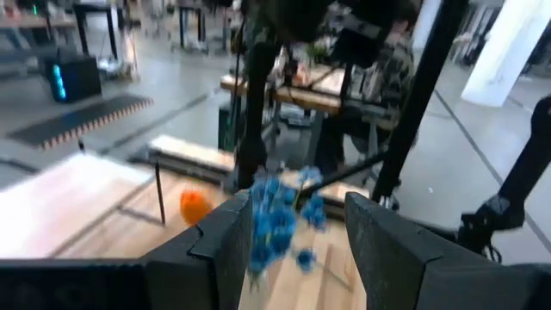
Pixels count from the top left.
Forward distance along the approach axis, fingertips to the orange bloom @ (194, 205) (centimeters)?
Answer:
17 cm
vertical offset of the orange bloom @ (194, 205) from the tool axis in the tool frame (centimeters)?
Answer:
10 cm down
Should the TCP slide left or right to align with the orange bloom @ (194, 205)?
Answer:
left
